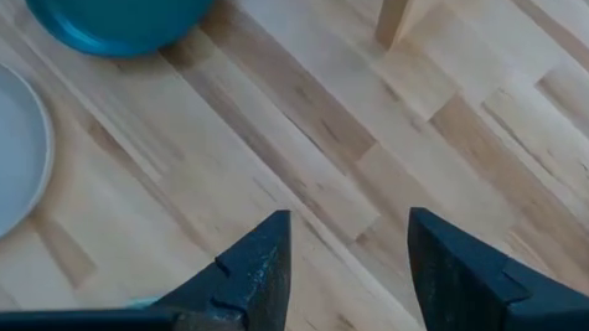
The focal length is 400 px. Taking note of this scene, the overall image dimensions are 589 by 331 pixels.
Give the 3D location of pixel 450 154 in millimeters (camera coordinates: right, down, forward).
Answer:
(142, -10, 357)

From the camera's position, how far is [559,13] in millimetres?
350

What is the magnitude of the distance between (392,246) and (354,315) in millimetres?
72

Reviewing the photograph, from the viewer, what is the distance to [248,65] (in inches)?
15.00

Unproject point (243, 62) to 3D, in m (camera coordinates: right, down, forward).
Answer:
(-0.048, -0.098, 0.382)

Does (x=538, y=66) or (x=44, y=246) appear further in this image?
(x=44, y=246)

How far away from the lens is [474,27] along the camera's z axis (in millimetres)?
358

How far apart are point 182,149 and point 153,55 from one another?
97mm

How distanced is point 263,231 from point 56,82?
398mm

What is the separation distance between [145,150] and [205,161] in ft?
0.20

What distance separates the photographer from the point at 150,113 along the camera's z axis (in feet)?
1.28

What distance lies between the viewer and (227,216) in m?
0.38

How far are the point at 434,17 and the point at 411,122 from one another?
0.10 metres

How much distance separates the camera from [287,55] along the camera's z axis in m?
0.38

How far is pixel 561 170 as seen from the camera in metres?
0.34

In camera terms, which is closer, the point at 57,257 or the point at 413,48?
the point at 413,48

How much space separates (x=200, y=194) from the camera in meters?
0.38

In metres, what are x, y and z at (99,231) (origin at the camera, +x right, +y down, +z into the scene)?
(-0.185, 0.063, 0.391)

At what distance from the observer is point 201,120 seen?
0.38 meters

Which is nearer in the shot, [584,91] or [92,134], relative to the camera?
[584,91]

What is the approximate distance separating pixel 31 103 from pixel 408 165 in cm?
36.9
